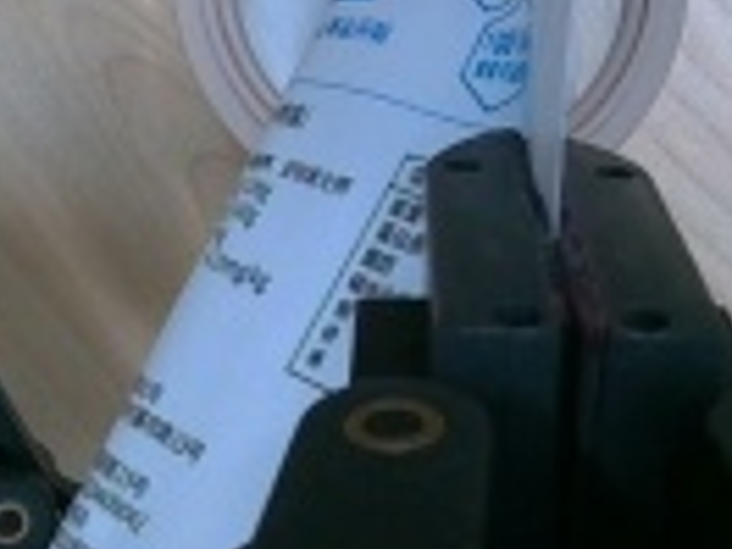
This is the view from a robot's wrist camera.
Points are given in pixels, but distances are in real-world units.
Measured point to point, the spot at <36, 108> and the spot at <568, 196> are 19 cm apart.
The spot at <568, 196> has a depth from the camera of 11 cm.
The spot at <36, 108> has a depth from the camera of 27 cm.
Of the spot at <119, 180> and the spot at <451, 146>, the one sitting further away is the spot at <119, 180>.
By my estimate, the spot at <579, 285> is 9 cm from the camera.
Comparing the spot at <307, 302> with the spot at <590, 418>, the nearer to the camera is the spot at <590, 418>.
